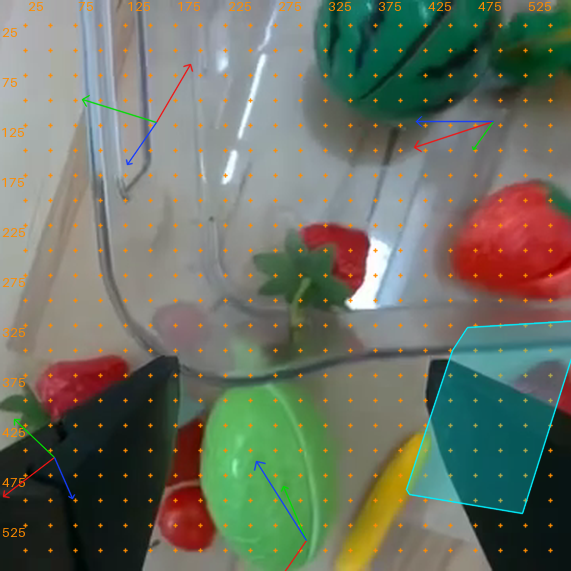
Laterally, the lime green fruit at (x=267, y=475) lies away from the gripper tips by 7 mm left.
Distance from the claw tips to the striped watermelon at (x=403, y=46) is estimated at 113 mm.
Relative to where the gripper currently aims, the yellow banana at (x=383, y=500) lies 40 mm right and 96 mm down.
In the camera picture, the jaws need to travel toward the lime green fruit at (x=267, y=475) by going down.
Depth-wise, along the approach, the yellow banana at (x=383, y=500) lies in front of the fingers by 70 mm.
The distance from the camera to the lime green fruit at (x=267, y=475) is 175 mm.
